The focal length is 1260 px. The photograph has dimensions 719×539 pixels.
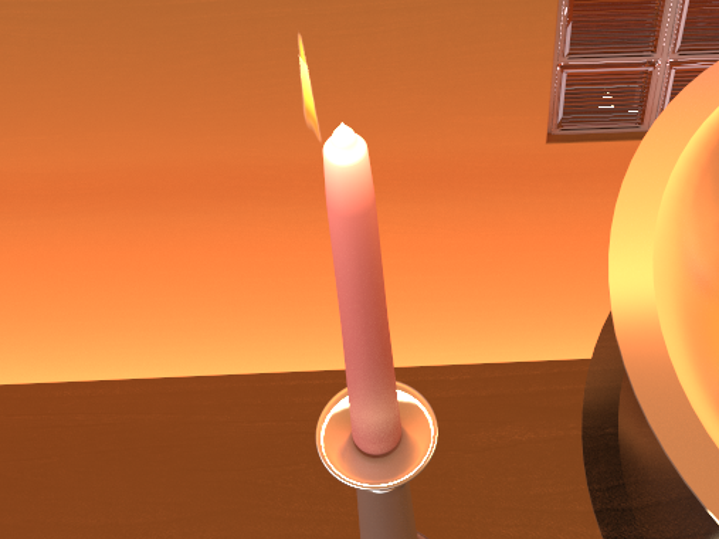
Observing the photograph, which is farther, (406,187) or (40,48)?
(40,48)

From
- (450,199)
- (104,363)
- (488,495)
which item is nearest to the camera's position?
(488,495)

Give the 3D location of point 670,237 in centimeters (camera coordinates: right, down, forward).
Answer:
(13, -1, 53)

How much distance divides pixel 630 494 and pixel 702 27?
29 cm

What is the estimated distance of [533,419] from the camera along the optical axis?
1.85ft

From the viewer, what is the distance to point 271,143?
66cm

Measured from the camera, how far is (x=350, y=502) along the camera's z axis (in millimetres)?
548

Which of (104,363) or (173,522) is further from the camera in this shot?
(104,363)

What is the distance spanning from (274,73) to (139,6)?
96 mm

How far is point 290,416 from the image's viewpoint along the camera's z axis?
1.88 ft

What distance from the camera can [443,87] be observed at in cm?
68

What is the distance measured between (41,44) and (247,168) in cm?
15

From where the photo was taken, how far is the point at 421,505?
1.79 feet

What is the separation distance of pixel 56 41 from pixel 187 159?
0.12 m

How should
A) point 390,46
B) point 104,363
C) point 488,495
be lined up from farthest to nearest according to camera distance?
point 390,46, point 104,363, point 488,495

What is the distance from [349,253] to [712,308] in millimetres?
247

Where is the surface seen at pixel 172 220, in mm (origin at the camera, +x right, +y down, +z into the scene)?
(-93, -25, 638)

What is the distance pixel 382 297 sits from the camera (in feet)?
1.13

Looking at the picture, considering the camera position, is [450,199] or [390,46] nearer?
[450,199]

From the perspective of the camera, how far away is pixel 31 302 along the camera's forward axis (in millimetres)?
616

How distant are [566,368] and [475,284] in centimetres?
6

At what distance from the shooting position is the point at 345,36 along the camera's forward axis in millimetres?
703

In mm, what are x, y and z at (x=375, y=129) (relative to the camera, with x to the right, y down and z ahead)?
(8, -74, 663)
